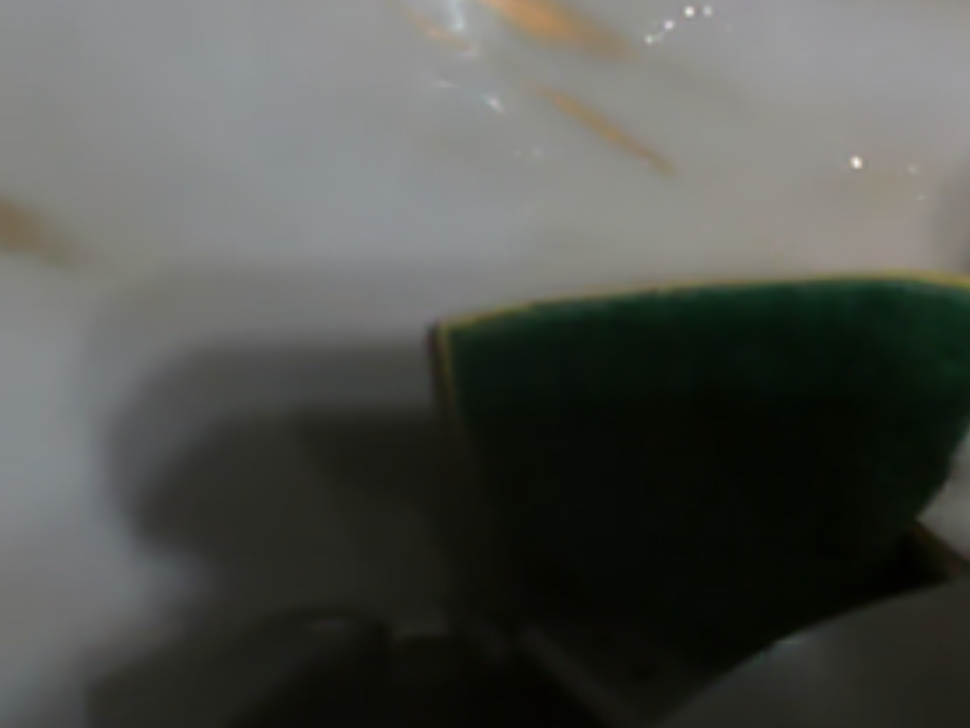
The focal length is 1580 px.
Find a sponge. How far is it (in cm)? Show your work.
Pixel: (712, 428)
Opposite edges: (482, 490), (953, 453)
Apparent size = sqrt((953 - 482)^2 + (490 - 453)^2) = 472 px
Actual size ≈ 4.7 cm
Distance = focal length * actual size / apparent size = 1580 * 4.7 / 472 = 15.7 cm
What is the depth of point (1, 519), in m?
0.206
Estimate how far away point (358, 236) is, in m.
0.208
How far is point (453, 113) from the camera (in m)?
0.208
